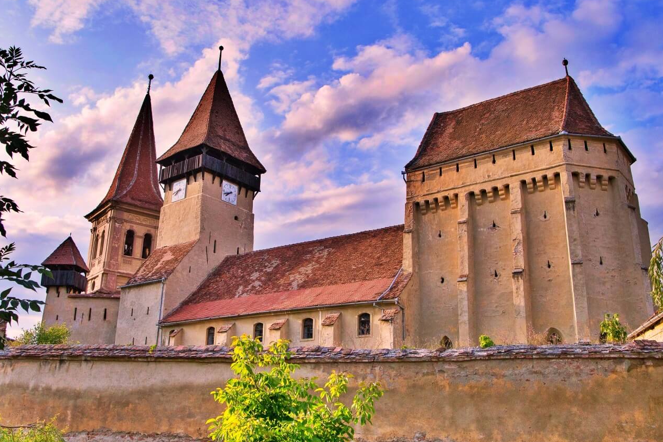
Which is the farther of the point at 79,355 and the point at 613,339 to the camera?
the point at 613,339

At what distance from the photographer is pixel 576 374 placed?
11.1 meters

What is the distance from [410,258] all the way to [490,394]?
16537mm

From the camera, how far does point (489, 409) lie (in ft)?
37.3

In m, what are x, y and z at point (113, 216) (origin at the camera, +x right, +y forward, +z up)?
(-16.34, 45.02, 0.36)

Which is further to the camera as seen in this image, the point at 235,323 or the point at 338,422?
the point at 235,323

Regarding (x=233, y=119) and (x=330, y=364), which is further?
(x=233, y=119)

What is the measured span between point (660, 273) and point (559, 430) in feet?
13.0

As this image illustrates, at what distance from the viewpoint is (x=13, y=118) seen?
5946 millimetres

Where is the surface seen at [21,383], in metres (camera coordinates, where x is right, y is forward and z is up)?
(-7.10, 13.81, -3.72)

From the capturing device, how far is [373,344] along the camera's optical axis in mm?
25532

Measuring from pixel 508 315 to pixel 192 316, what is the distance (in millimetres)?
15962

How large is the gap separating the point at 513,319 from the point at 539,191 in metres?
5.72

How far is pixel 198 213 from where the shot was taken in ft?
124

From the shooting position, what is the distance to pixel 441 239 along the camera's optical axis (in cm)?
2825

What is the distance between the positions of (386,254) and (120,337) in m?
16.2

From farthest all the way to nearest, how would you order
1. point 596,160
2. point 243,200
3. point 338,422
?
point 243,200, point 596,160, point 338,422

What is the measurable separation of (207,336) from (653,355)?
78.0 ft

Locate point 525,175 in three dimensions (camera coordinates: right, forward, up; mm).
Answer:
(8502, 26713, 2007)

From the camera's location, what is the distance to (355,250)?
31426mm

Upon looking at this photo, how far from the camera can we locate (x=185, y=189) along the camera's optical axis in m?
39.5

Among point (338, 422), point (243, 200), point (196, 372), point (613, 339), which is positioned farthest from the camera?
point (243, 200)

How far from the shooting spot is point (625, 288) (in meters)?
24.2
